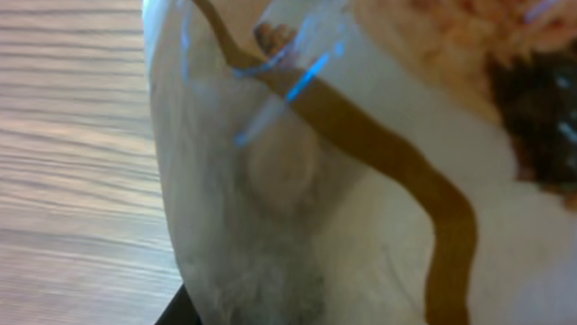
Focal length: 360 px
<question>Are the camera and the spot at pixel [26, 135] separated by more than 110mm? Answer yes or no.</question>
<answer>yes</answer>
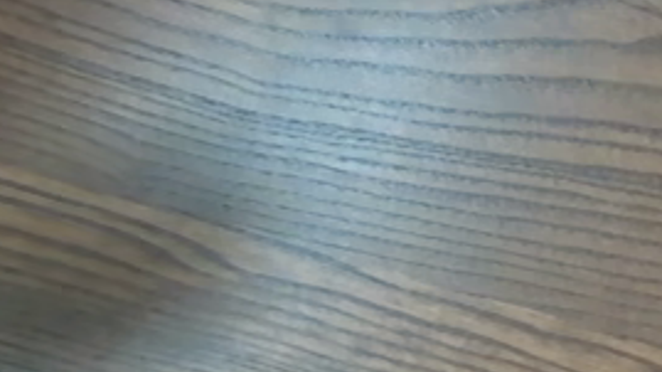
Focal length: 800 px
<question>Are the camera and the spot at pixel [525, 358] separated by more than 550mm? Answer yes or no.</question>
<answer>no</answer>
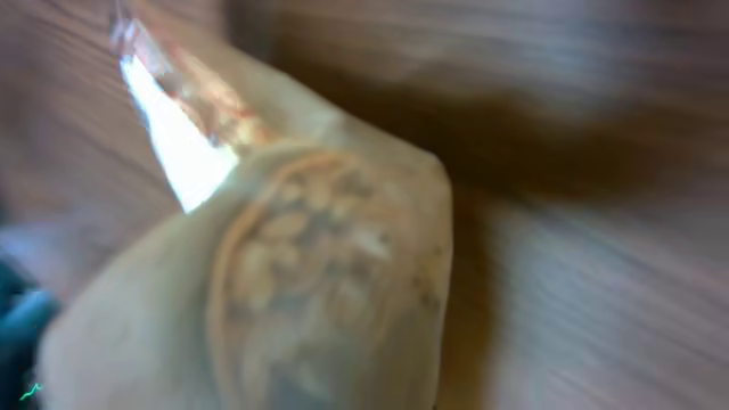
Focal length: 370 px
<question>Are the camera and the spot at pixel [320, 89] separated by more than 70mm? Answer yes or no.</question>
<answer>yes</answer>
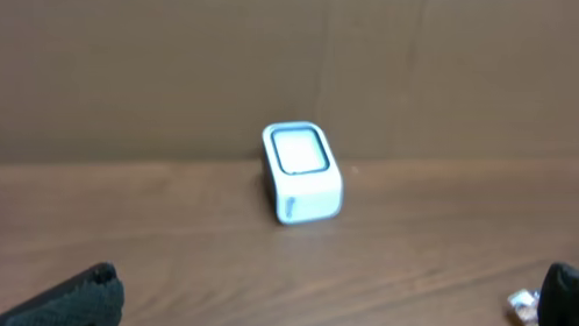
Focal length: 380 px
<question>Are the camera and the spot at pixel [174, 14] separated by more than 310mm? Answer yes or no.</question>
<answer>yes</answer>
